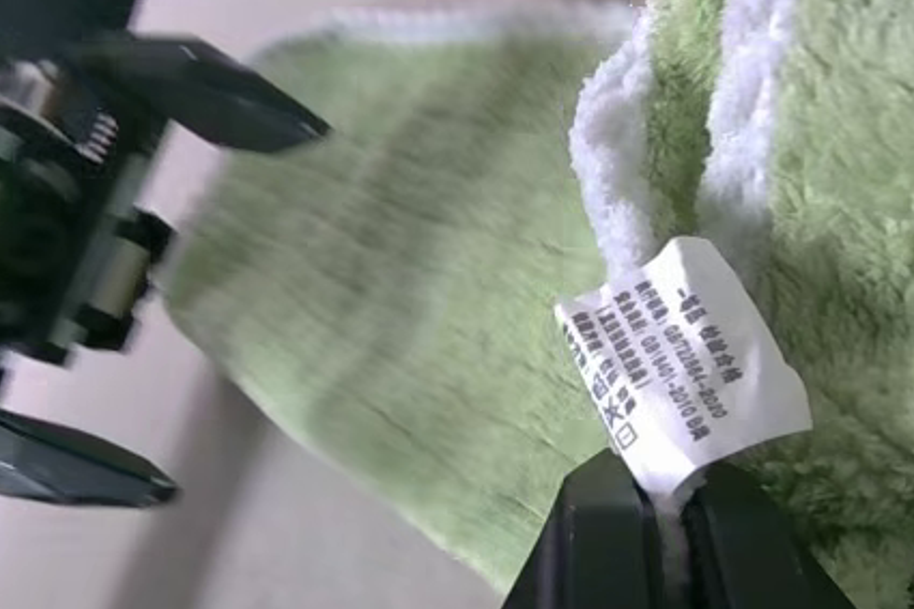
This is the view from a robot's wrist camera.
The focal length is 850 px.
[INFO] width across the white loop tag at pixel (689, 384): 1.8 cm.
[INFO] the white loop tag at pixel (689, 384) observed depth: 8.1 cm.
